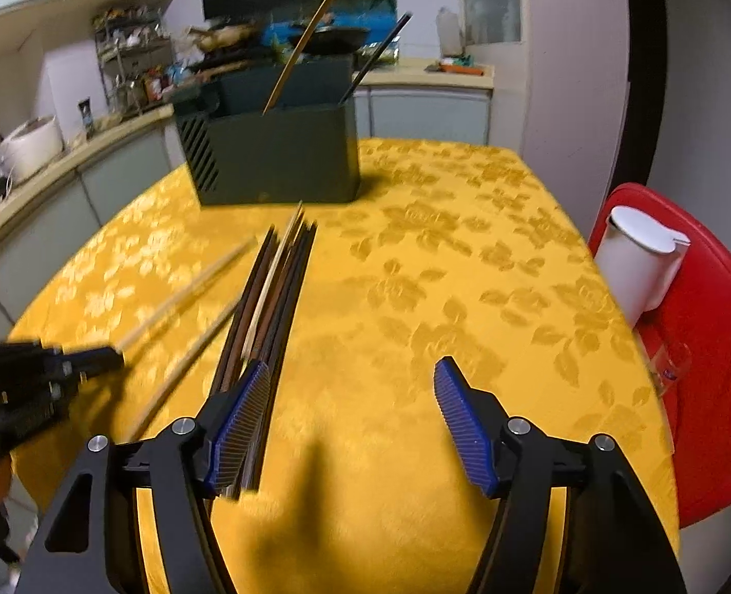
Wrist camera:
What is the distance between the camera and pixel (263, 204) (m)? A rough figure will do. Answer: 0.35 metres
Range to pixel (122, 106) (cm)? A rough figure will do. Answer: 89 centimetres
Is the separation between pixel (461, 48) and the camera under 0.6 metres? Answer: Nope
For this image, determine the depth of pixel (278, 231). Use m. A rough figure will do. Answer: 0.31 metres
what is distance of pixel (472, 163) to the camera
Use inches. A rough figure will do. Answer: 17 inches
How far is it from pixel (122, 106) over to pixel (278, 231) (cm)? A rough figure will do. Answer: 138 centimetres
